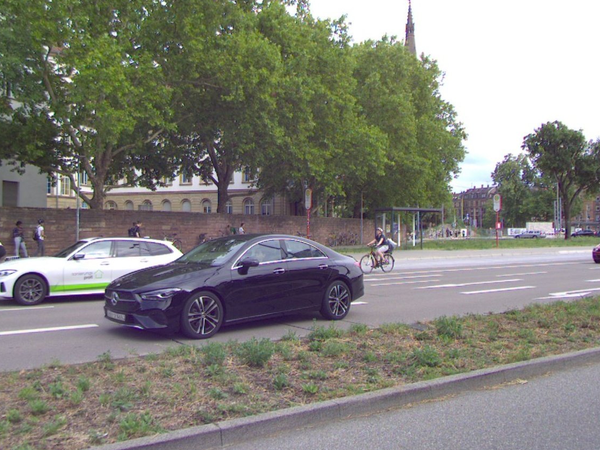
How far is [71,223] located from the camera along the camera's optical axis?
23.7 m

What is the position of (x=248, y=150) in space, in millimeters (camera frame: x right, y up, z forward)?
(-2696, 3725, 27220)

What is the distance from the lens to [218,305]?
7.30 meters

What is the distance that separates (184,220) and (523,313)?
2315cm

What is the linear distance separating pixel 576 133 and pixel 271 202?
103ft

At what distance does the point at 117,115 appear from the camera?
698 inches

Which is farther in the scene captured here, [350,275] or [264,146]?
[264,146]

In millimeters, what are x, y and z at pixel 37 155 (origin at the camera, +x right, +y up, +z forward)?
(-11877, 3001, 22575)

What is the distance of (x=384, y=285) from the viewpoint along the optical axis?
14122mm

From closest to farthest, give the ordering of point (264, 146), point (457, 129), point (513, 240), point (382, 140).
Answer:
point (264, 146) → point (382, 140) → point (513, 240) → point (457, 129)

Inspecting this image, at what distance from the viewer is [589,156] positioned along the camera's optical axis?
51.4 meters

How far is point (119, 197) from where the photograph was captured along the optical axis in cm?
6928

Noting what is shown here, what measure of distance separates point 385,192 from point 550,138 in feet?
50.7

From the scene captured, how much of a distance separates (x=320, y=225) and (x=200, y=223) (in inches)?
550

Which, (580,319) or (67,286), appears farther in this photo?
(67,286)

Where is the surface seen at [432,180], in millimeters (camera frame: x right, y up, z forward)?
(14045, 4594, 58848)

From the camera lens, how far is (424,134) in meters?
45.4

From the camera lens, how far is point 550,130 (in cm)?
5132

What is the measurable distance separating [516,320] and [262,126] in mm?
19384

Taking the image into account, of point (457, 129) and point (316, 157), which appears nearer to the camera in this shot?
point (316, 157)

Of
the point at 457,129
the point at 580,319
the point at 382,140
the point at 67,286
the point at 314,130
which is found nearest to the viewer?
the point at 580,319

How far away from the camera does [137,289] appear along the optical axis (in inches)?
292

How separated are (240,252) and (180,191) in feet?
194
